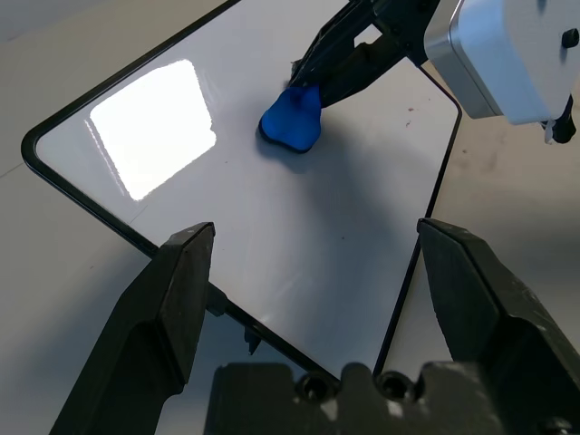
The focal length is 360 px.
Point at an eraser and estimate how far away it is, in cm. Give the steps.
Position in the image: (292, 123)
Edge pixels: (290, 87), (290, 149)
Apparent size = 149 - 87 = 62 px
Real size ~ 4.0 cm
Distance from the camera = focal length * real size / apparent size = 360 * 4.0 / 62 = 23.2 cm
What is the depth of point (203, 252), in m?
0.112
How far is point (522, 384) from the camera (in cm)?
7.3
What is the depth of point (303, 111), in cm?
22.4
